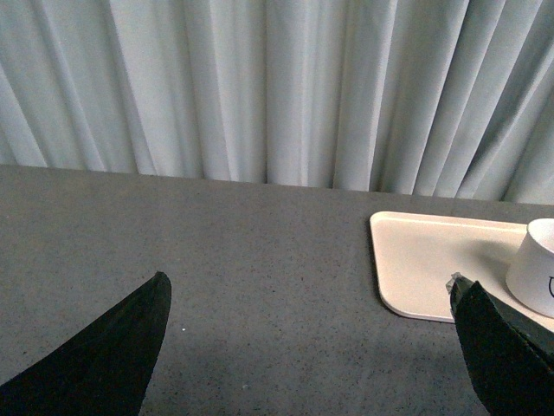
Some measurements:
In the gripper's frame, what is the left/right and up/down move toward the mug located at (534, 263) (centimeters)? Aligning the claw with the mug located at (534, 263) in the gripper's frame takes 27.3 cm to the right and 16.5 cm down.
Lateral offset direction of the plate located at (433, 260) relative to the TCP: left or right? From what I can see, right.
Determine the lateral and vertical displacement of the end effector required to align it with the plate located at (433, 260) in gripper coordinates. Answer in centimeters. Move the gripper 21.2 cm to the right and 23.1 cm down.
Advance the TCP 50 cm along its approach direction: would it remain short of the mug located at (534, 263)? no
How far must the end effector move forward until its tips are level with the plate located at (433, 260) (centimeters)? Roughly 30.9 cm ahead of the tips.
